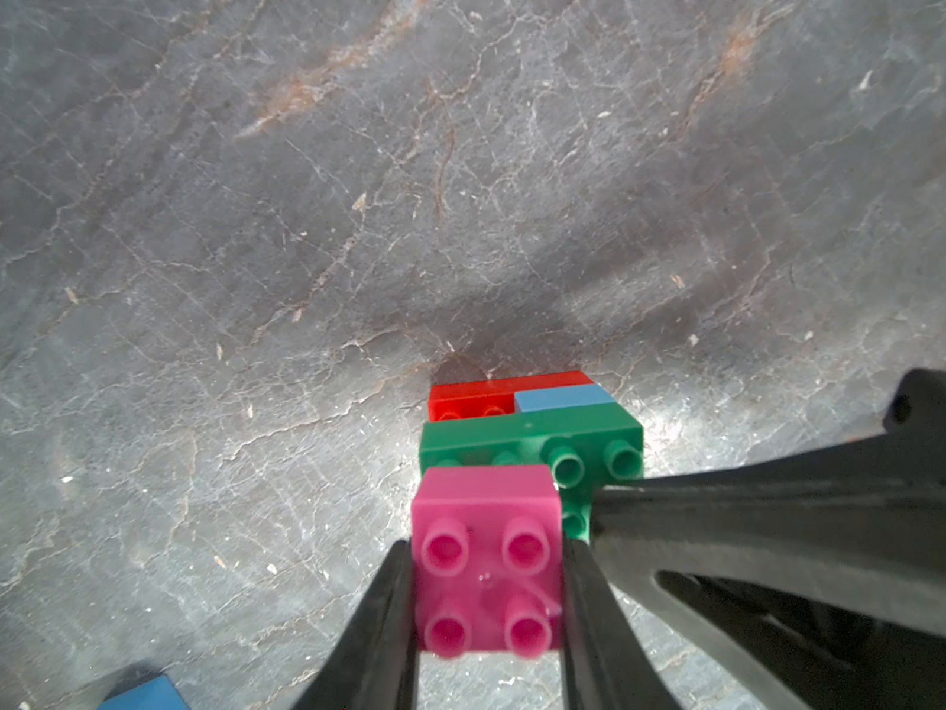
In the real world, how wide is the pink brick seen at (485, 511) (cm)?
3.0 cm
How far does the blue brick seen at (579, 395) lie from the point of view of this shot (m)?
0.133 m
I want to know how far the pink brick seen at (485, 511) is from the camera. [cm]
8.1 cm
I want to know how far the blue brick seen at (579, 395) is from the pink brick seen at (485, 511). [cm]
6.3 cm
